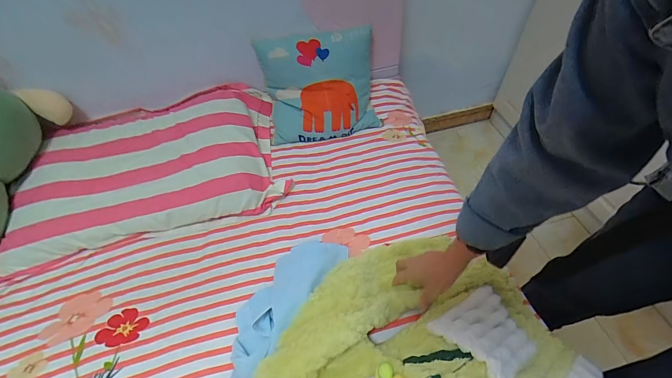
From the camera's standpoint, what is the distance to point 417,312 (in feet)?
2.206

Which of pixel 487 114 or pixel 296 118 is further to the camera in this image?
pixel 487 114

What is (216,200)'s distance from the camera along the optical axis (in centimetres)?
81.7

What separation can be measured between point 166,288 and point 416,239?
601mm

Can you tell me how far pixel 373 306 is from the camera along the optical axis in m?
0.604

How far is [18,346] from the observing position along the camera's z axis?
680 millimetres

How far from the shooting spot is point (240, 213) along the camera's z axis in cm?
83.7

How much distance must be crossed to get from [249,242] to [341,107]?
476mm

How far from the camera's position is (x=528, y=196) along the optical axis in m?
0.404

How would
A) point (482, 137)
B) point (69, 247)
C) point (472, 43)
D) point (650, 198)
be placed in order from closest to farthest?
1. point (650, 198)
2. point (69, 247)
3. point (472, 43)
4. point (482, 137)

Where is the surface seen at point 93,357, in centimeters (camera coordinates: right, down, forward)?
(-49.9, 34.6, 66.0)

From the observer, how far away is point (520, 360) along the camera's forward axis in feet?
1.780

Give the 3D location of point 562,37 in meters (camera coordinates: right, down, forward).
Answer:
(0.934, -0.623, 1.321)

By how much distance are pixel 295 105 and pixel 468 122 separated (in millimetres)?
1008

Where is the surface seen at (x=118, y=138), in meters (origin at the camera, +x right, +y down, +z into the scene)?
(-0.612, -0.141, 0.902)

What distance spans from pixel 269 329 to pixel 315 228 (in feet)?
0.920

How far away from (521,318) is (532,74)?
4.041ft

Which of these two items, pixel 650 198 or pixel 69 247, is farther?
pixel 69 247

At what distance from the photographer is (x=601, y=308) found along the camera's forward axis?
2.226 ft

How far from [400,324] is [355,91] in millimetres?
671

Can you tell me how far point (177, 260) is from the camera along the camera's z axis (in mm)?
794

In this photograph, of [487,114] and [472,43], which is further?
[487,114]

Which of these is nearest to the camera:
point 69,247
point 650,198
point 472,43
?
point 650,198
